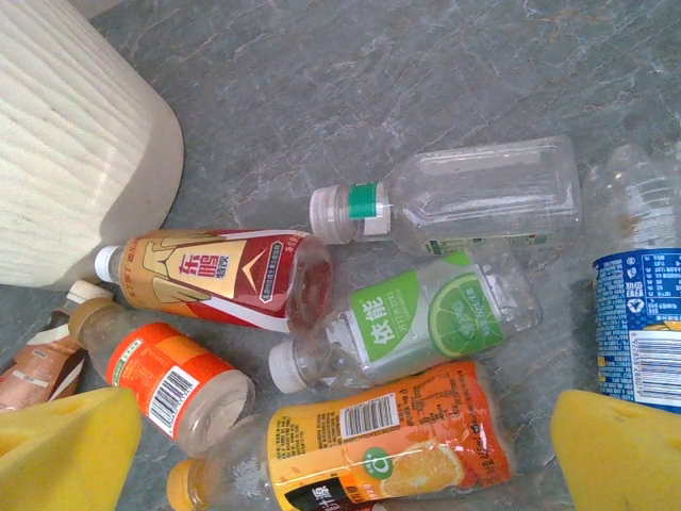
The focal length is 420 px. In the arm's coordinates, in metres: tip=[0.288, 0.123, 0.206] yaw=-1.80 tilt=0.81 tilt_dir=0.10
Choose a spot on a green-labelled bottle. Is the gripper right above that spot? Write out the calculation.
Green-labelled bottle: pixel (426, 314)
Going straight down, the gripper lands at: (430, 393)
Error right in the picture ≈ 0.001 m
Error up in the picture ≈ 0.041 m
Picture right, in the arm's axes = (cos(yaw), sin(yaw)) = (cos(-1.80), sin(-1.80)) = (-0.227, -0.974)
Picture up, in the arm's axes = (-sin(yaw), cos(yaw)) = (0.974, -0.227)
Move = error right × picture right + error up × picture up = 0.001 × (-0.227, -0.974) + 0.041 × (0.974, -0.227) = (0.040, -0.010) m
Goal = tip + move = (0.288, 0.123) + (0.040, -0.010) = (0.328, 0.113) m
Distance to move = √(0.040² + (-0.010)²) = 0.041 m
Lined up (within 0.02 m)? 0.041 ≥ 0.02, so no
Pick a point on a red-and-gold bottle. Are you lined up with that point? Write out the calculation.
Red-and-gold bottle: pixel (213, 275)
Going straight down, the gripper lands at: (430, 393)
Error right in the picture ≈ -0.131 m
Error up in the picture ≈ 0.071 m
Picture right, in the arm's axes = (cos(yaw), sin(yaw)) = (cos(-1.80), sin(-1.80)) = (-0.227, -0.974)
Picture up, in the arm's axes = (-sin(yaw), cos(yaw)) = (0.974, -0.227)
Move = error right × picture right + error up × picture up = -0.131 × (-0.227, -0.974) + 0.071 × (0.974, -0.227) = (0.099, 0.111) m
Goal = tip + move = (0.288, 0.123) + (0.099, 0.111) = (0.387, 0.234) m
Distance to move = √(0.099² + 0.111²) = 0.149 m
Lined up (within 0.02 m)? 0.149 ≥ 0.02, so no
